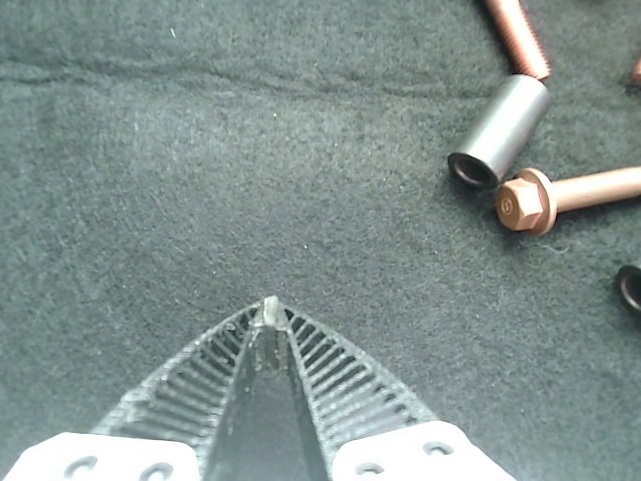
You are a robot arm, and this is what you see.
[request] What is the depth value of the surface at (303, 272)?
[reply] 5.4 inches
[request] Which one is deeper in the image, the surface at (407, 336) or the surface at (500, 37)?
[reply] the surface at (500, 37)
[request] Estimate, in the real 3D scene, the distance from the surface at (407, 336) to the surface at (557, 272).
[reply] 2.0 inches
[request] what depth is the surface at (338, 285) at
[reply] 5.4 inches
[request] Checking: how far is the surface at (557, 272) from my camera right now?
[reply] 5.5 inches
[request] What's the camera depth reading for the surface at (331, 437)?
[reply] 3.2 inches
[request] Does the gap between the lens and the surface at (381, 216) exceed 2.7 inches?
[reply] yes
